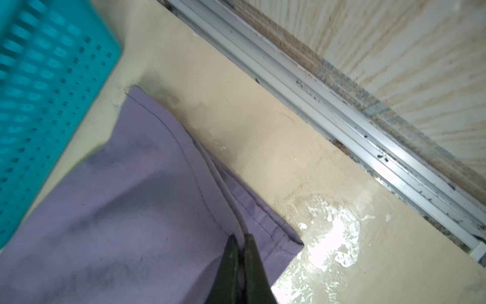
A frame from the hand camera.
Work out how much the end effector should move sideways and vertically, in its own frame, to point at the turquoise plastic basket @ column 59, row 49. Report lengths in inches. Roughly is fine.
left by 6, then up by 4
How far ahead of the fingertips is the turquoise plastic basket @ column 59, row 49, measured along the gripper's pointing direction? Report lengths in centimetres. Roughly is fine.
10
